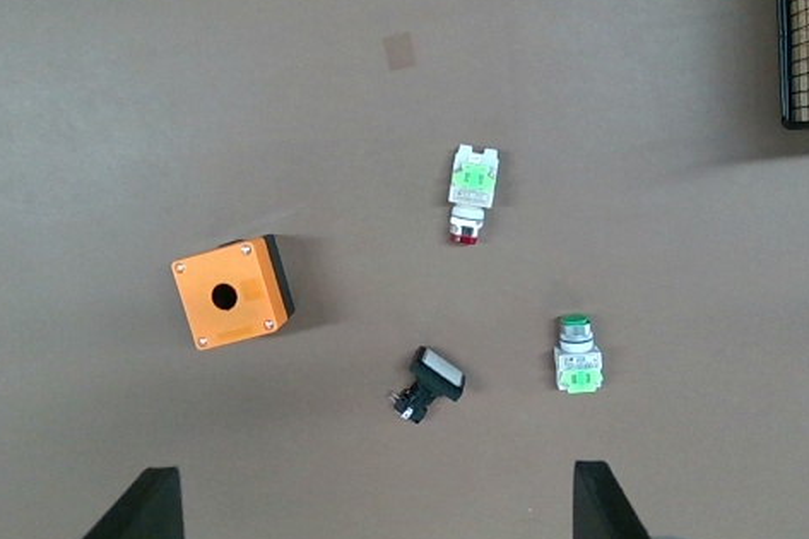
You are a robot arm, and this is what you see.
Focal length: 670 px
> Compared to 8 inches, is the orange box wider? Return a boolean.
false
